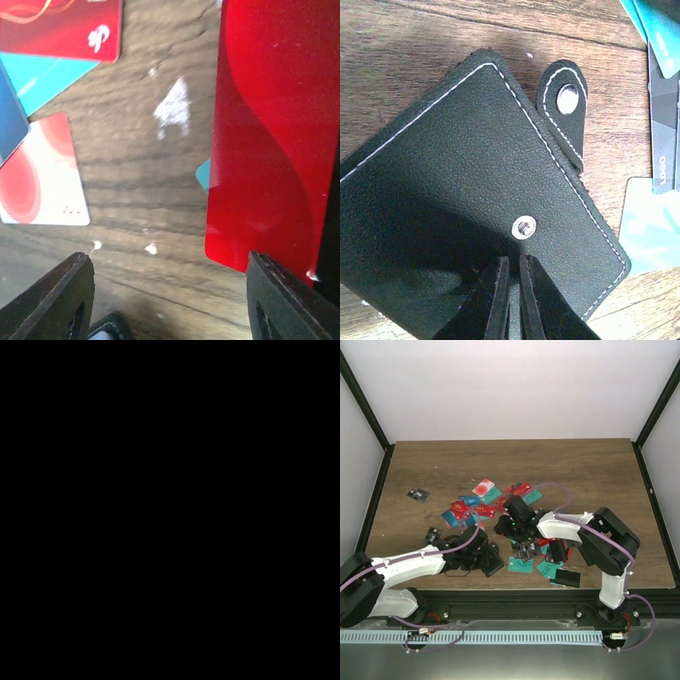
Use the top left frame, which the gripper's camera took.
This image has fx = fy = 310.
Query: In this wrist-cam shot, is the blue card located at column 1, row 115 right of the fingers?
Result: no
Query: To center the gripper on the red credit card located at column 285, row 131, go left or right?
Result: right
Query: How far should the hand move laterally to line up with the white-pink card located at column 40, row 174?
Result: left by 6.8 cm
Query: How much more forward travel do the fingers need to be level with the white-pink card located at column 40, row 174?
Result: 7.1 cm
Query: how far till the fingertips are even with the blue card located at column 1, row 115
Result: 9.4 cm
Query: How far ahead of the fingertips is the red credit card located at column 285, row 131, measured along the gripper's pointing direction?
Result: 0.8 cm
